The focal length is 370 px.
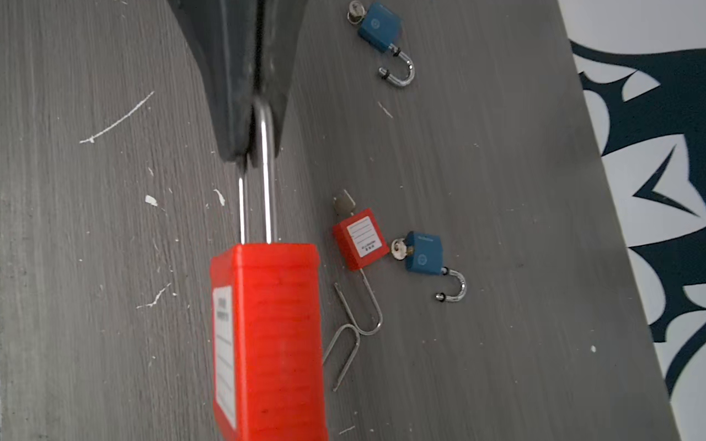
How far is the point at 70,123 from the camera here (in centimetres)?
27.6

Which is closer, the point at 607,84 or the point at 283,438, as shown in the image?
the point at 283,438

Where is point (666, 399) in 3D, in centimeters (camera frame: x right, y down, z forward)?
(37.6, 21.2, 54.7)

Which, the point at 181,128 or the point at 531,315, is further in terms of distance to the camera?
the point at 531,315

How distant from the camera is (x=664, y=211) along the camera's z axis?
57.9 cm

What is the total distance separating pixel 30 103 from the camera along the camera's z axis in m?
0.264

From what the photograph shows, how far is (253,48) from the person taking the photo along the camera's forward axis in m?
0.094

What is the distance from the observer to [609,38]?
2.032 ft

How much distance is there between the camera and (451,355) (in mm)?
405

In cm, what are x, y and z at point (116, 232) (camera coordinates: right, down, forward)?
(-19.5, 0.8, 27.2)

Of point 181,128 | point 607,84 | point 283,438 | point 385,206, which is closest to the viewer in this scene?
point 283,438

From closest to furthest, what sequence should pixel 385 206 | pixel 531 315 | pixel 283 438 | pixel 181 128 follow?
pixel 283 438, pixel 181 128, pixel 385 206, pixel 531 315

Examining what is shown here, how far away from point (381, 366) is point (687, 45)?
51.9 centimetres

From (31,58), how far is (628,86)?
2.317 feet

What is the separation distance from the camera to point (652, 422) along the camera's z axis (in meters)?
0.526

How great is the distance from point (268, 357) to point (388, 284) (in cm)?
31.9

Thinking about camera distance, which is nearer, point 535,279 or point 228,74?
point 228,74

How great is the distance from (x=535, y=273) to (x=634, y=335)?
0.538 feet

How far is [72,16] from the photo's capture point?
29.8 centimetres

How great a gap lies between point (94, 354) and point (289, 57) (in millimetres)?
267

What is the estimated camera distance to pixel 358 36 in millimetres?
452

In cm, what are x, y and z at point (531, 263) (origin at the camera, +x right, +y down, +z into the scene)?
(20.1, 5.0, 49.4)

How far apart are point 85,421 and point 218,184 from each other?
0.683ft
